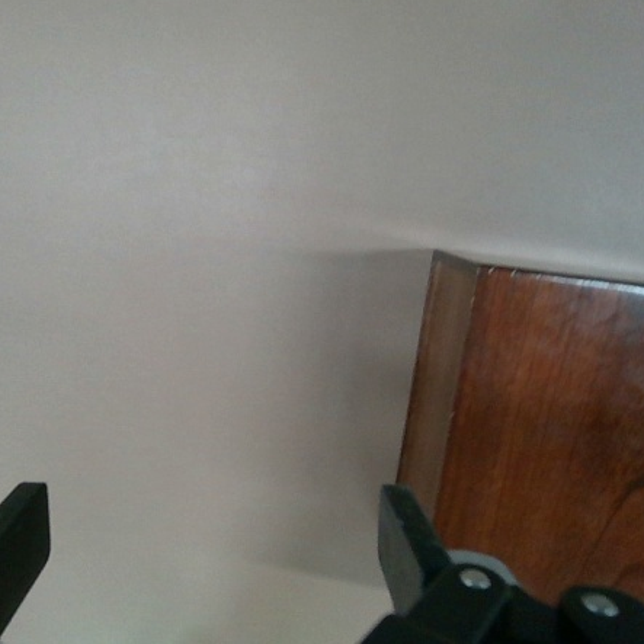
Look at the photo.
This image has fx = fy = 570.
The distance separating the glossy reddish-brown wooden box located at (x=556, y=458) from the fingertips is 13.4in.
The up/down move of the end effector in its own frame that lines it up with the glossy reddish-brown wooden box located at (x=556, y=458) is 2.9in down.
